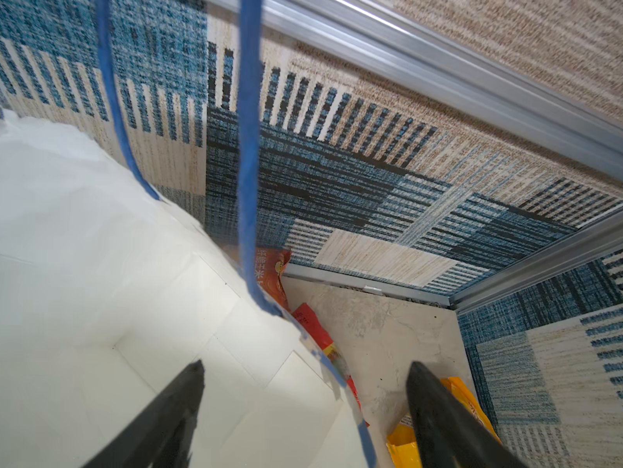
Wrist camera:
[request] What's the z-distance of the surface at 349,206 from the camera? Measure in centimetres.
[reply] About 40.2 centimetres
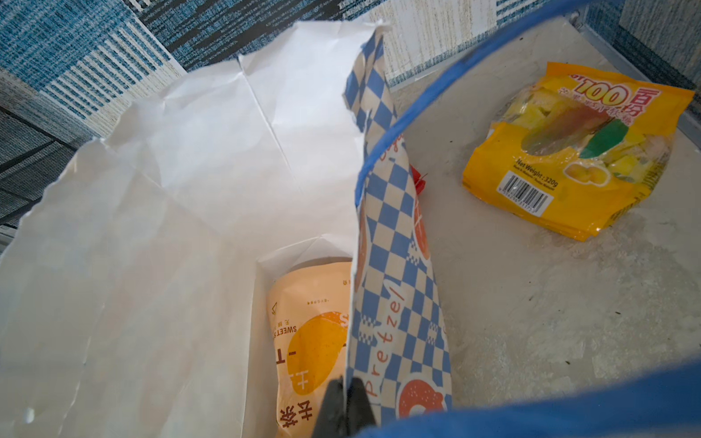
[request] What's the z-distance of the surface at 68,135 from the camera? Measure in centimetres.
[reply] About 52.7 centimetres
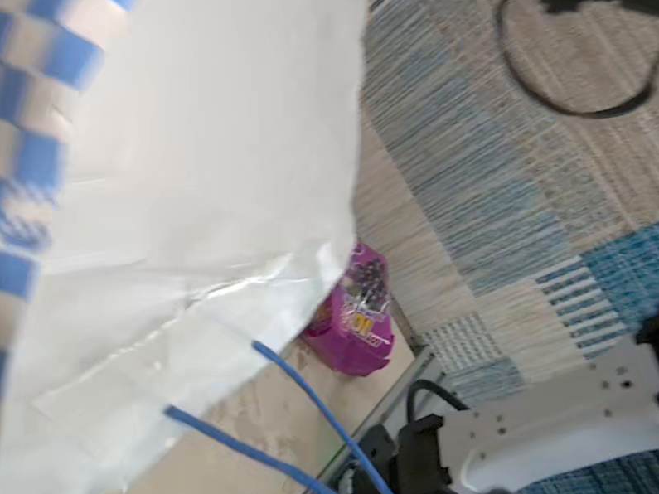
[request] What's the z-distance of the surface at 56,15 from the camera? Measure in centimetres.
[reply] About 11.6 centimetres
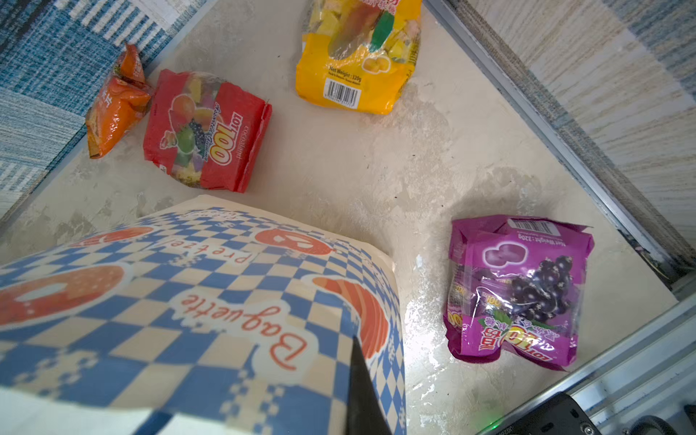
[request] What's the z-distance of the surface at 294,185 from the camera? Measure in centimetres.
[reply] About 36.8 centimetres
